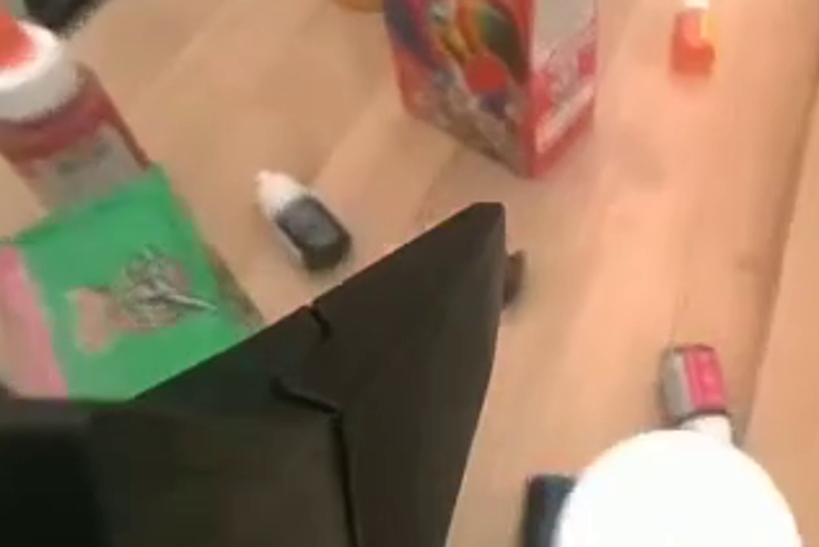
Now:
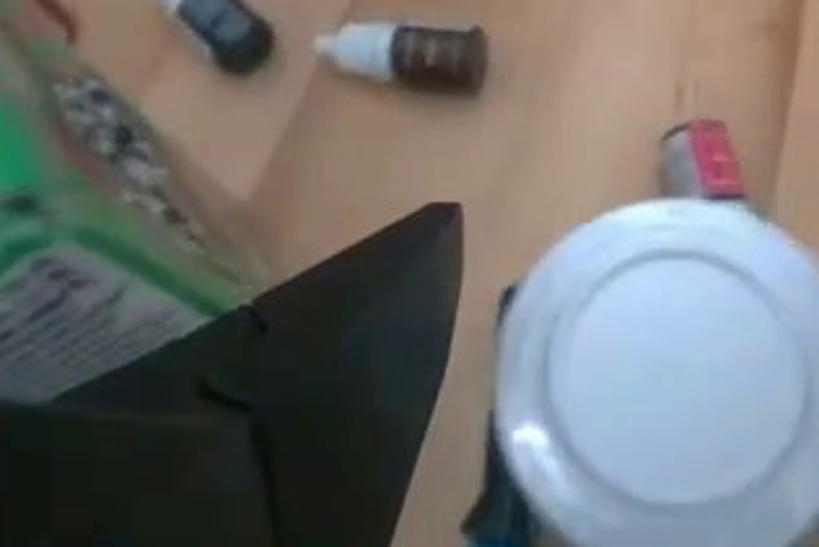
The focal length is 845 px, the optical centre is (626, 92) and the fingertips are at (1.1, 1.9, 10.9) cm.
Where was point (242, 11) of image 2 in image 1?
[331, 223]
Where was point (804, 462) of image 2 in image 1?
out of view
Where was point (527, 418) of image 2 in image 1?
out of view
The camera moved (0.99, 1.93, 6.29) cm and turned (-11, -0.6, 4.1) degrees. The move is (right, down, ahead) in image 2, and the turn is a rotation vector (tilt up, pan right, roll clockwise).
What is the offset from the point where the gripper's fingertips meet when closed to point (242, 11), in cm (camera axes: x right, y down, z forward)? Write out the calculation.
In image 1: (331, 223)
Lens distortion: small
Without the rotation = (331, 223) rotated by (11, 0.6, -4.1) degrees = (349, 80)
Disparity in x = 349 - 242 = 107 px
Pixels from centre = 349 - 626 = -277 px
Depth = (focal length * move right - pixels from centre * move ahead) / disparity = (845 * 0.99 - (-277) * 6.29) / 107 = (836.55 - (-1742.33)) / 107 = 2578.88 / 107 = 24.1 cm
Right of the camera = (x - centre x) * depth / focal length = (242 - 626) * 24.1 / 845 = -11.0 cm
Down from the camera = (y - centre y) * depth / focal length = (11 - 92) * 24.1 / 845 = -2.3 cm
From the fingertips = (right, down, depth) - fingertips = (-11.0, -2.3, 24.1) - (1.1, 1.9, 10.9) = (-12.1, -4.2, 13.2) cm
Between the fingers? no
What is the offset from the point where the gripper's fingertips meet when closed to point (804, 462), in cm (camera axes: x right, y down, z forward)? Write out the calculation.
In image 1: out of view, so can't triangulate
Depth by eye ≈ 9.5 cm
Right of the camera = (x - centre x) * depth / focal length = (804 - 626) * 9.5 / 845 = 2.0 cm
Down from the camera = (y - centre y) * depth / focal length = (462 - 92) * 9.5 / 845 = 4.2 cm
From the fingertips = (right, down, depth) - fingertips = (2.0, 4.2, 9.5) - (1.1, 1.9, 10.9) = (0.9, 2.3, -1.4) cm
Between the fingers? maybe
